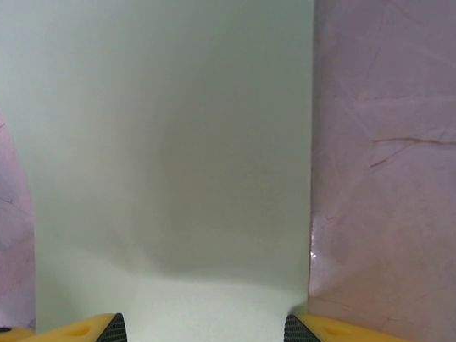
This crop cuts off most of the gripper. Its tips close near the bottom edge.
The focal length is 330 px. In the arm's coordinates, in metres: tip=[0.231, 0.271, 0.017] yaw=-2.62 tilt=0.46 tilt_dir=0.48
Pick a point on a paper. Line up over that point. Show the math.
Paper: pixel (158, 116)
Going straight down, the gripper lands at: (221, 308)
Offset right in the picture ≈ -0.016 m
Offset up in the picture ≈ 0.056 m
Picture right, in the arm's axes = (cos(yaw), sin(yaw)) = (cos(-2.62), sin(-2.62)) = (-0.867, -0.498)
Picture up, in the arm's axes = (-sin(yaw), cos(yaw)) = (0.498, -0.867)
Move = offset right × picture right + offset up × picture up = -0.016 × (-0.867, -0.498) + 0.056 × (0.498, -0.867) = (0.042, -0.041) m
New position = tip + move = (0.231, 0.271) + (0.042, -0.041) = (0.273, 0.230) m
Distance to move = √(0.042² + (-0.041)²) = 0.059 m
Lined up before moving (within 0.02 m)? 0.059 ≥ 0.02, so no
